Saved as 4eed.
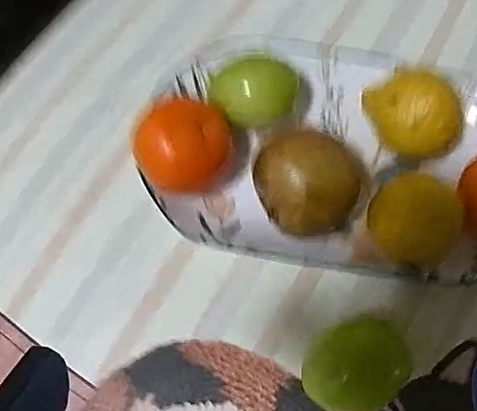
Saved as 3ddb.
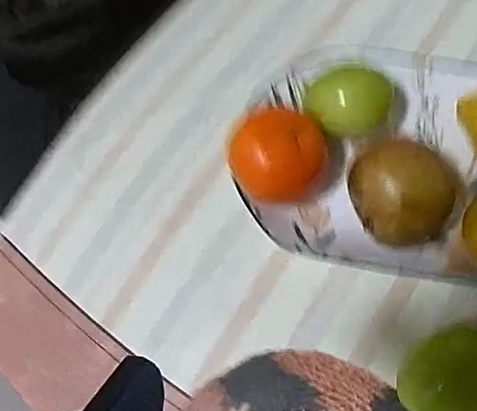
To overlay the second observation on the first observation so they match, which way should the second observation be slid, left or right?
left
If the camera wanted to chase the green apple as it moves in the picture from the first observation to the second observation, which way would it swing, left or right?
right
